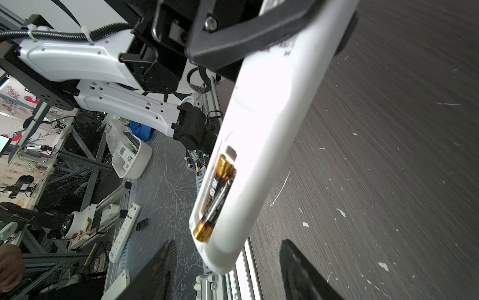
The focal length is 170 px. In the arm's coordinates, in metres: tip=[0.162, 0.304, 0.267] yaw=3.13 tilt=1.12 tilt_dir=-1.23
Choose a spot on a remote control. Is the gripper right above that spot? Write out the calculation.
Remote control: pixel (259, 117)
Going straight down, the gripper lands at: (317, 254)
Error right in the picture ≈ 0.040 m, ignoring height (the point only appears left of the landing spot because of the viewpoint)
Error up in the picture ≈ 0.047 m
Picture right, in the arm's axes = (cos(yaw), sin(yaw)) = (cos(3.13), sin(3.13)) = (-1.000, 0.012)
Picture up, in the arm's axes = (-sin(yaw), cos(yaw)) = (-0.012, -1.000)
Move = error right · picture right + error up · picture up = 0.040 · (-1.000, 0.012) + 0.047 · (-0.012, -1.000) = (-0.041, -0.047) m
Goal = tip + move = (0.162, 0.304) + (-0.041, -0.047) = (0.121, 0.257) m
Length of the move = √((-0.041)² + (-0.047)²) = 0.062 m
Lined up (within 0.02 m)? 0.062 ≥ 0.02, so no
